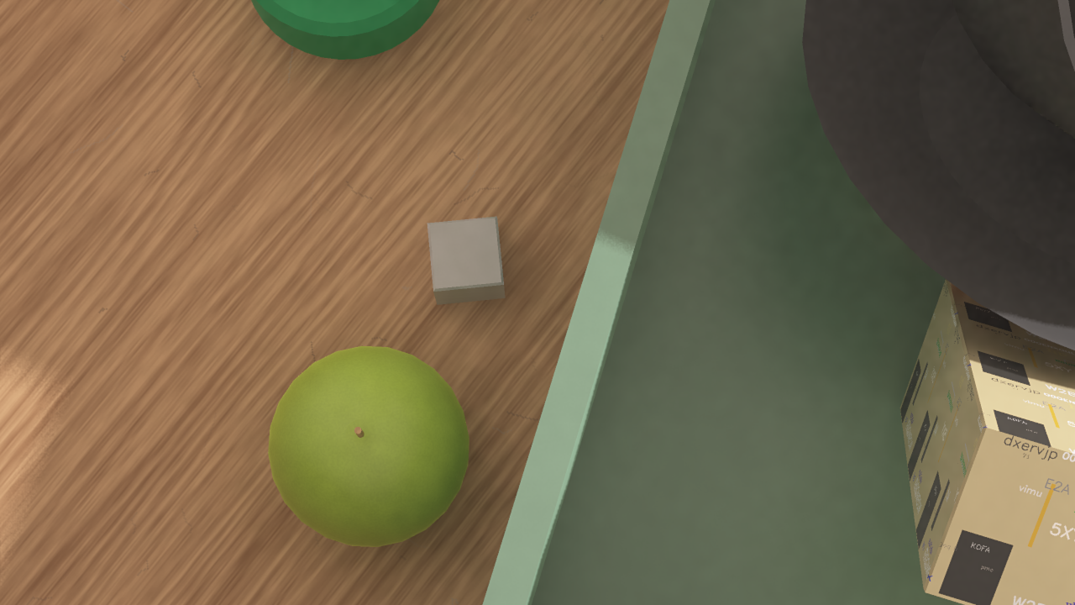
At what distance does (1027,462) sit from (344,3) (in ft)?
1.050

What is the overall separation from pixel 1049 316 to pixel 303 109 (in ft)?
1.007

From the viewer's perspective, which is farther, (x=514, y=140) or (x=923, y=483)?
(x=514, y=140)

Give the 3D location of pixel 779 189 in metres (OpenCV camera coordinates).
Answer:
(0.096, -0.045, 0.721)

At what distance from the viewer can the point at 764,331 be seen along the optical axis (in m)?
0.710

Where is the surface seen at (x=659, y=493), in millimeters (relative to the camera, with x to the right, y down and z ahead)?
(47, 73, 697)

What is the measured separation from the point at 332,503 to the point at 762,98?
23.9 cm

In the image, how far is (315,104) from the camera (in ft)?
2.399

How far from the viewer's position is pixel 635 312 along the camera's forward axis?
711 mm

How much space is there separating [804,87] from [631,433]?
0.512ft

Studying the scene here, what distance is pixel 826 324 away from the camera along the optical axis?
2.329ft

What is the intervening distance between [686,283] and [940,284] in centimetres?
9.9

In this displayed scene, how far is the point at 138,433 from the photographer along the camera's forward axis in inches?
27.75

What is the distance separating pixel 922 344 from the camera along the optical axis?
69.3cm

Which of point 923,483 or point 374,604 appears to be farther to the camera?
point 374,604

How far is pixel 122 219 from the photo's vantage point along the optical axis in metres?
0.722

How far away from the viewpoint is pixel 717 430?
702 mm

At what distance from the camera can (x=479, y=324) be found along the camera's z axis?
713 millimetres

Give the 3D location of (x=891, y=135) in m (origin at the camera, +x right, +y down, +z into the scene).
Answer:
(0.122, -0.057, 0.626)

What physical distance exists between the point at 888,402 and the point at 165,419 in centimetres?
28.0
